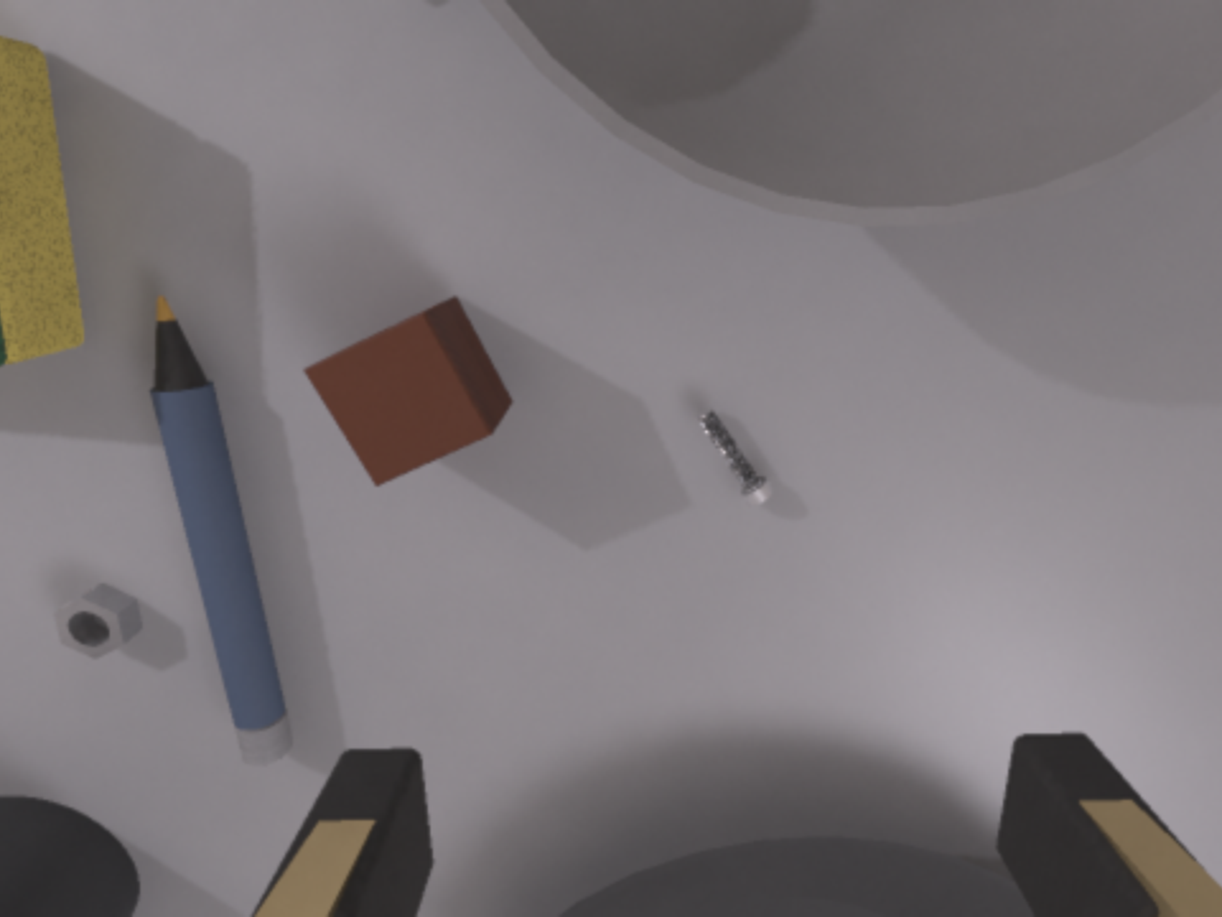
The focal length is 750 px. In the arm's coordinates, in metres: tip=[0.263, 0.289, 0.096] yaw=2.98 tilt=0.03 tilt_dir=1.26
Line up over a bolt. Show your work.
Bolt: pixel (737, 459)
Going straight down, the gripper lands at: (680, 498)
Offset right in the picture ≈ 0.014 m
Offset up in the picture ≈ 0.013 m
Picture right, in the arm's axes = (cos(yaw), sin(yaw)) = (cos(2.98), sin(2.98)) = (-0.987, 0.161)
Picture up, in the arm's axes = (-sin(yaw), cos(yaw)) = (-0.161, -0.987)
Move = offset right · picture right + offset up · picture up = 0.014 · (-0.987, 0.161) + 0.013 · (-0.161, -0.987) = (-0.016, -0.011) m
New position = tip + move = (0.263, 0.289) + (-0.016, -0.011) = (0.247, 0.278) m
Distance to move = √((-0.016)² + (-0.011)²) = 0.019 m
Already lined up (within 0.02 m)? 0.019 < 0.02, so yes
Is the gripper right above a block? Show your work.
Block: pixel (413, 390)
Going straight down, the gripper lands at: (680, 498)
Offset right in the picture ≈ -0.058 m
Offset up in the picture ≈ 0.037 m
Picture right, in the arm's axes = (cos(yaw), sin(yaw)) = (cos(2.98), sin(2.98)) = (-0.987, 0.161)
Picture up, in the arm's axes = (-sin(yaw), cos(yaw)) = (-0.161, -0.987)
Move = offset right · picture right + offset up · picture up = -0.058 · (-0.987, 0.161) + 0.037 · (-0.161, -0.987) = (0.051, -0.046) m
New position = tip + move = (0.263, 0.289) + (0.051, -0.046) = (0.314, 0.243) m
Distance to move = √(0.051² + (-0.046)²) = 0.069 m
Lined up (within 0.02 m)? 0.069 ≥ 0.02, so no
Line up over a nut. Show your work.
Nut: pixel (92, 632)
Going straight down, the gripper lands at: (680, 498)
Offset right in the picture ≈ -0.158 m
Offset up in the picture ≈ -0.035 m
Picture right, in the arm's axes = (cos(yaw), sin(yaw)) = (cos(2.98), sin(2.98)) = (-0.987, 0.161)
Picture up, in the arm's axes = (-sin(yaw), cos(yaw)) = (-0.161, -0.987)
Move = offset right · picture right + offset up · picture up = -0.158 · (-0.987, 0.161) + (-0.035) · (-0.161, -0.987) = (0.162, 0.009) m
New position = tip + move = (0.263, 0.289) + (0.162, 0.009) = (0.425, 0.298) m
Distance to move = √(0.162² + 0.009²) = 0.162 m
Already lined up (within 0.02 m)? 0.162 ≥ 0.02, so no
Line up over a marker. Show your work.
Marker: pixel (217, 543)
Going straight down, the gripper lands at: (680, 498)
Offset right in the picture ≈ -0.116 m
Offset up in the picture ≈ -0.006 m
Picture right, in the arm's axes = (cos(yaw), sin(yaw)) = (cos(2.98), sin(2.98)) = (-0.987, 0.161)
Picture up, in the arm's axes = (-sin(yaw), cos(yaw)) = (-0.161, -0.987)
Move = offset right · picture right + offset up · picture up = -0.116 · (-0.987, 0.161) + (-0.006) · (-0.161, -0.987) = (0.115, -0.013) m
New position = tip + move = (0.263, 0.289) + (0.115, -0.013) = (0.378, 0.276) m
Distance to move = √(0.115² + (-0.013)²) = 0.116 m
Already lined up (within 0.02 m)? 0.116 ≥ 0.02, so no
